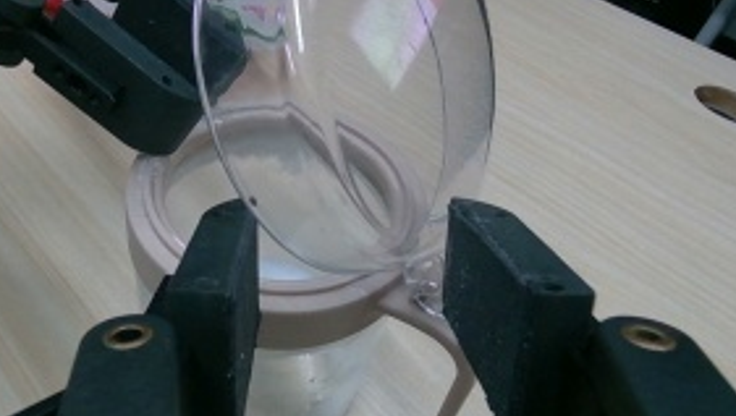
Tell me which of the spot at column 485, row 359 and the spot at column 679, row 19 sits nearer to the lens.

The spot at column 485, row 359.

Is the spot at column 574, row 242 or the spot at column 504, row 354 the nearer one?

The spot at column 504, row 354.

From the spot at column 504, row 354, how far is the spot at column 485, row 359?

6 millimeters.

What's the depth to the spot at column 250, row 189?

107 millimeters.

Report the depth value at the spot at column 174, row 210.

144 millimeters.

